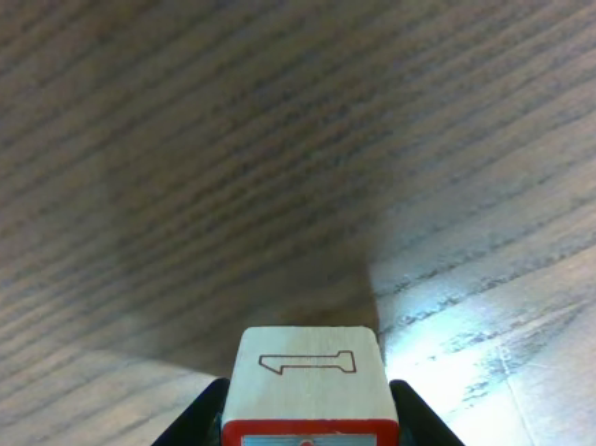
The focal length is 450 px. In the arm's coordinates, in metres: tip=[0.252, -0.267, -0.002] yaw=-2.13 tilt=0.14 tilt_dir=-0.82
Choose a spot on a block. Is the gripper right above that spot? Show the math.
Block: at (310, 376)
Going straight down, the gripper lands at: (301, 403)
Error right in the image ≈ 0.001 m
Error up in the image ≈ 0.013 m
Image right, in the arm's axes = (cos(yaw), sin(yaw)) = (cos(-2.13), sin(-2.13)) = (-0.531, -0.848)
Image up, in the arm's axes = (-sin(yaw), cos(yaw)) = (0.848, -0.531)
Move = error right · image right + error up · image up = 0.001 · (-0.531, -0.848) + 0.013 · (0.848, -0.531) = (0.010, -0.008) m
Goal = tip + move = (0.252, -0.267) + (0.010, -0.008) = (0.262, -0.275) m
Distance to move = √(0.010² + (-0.008)²) = 0.013 m
Lined up (within 0.02 m)? 0.013 < 0.02, so yes
